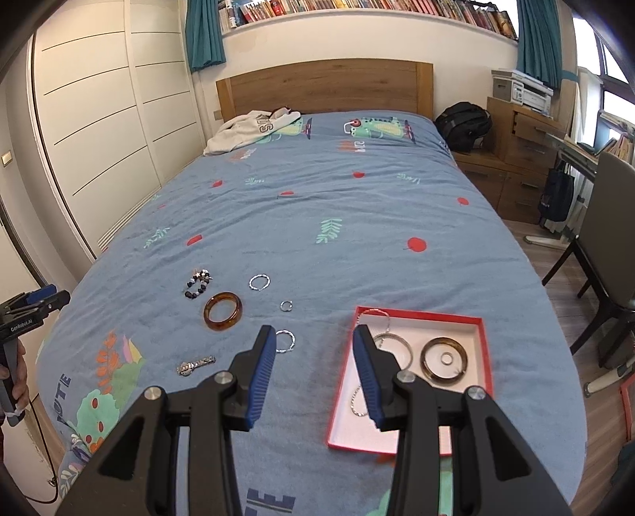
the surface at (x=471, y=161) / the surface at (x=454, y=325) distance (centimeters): 137.5
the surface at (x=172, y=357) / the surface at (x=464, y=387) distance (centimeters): 47.1
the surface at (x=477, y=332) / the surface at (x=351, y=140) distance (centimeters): 107.6
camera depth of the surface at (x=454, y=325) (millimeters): 329
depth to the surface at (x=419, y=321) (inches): 13.7
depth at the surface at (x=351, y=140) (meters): 1.091
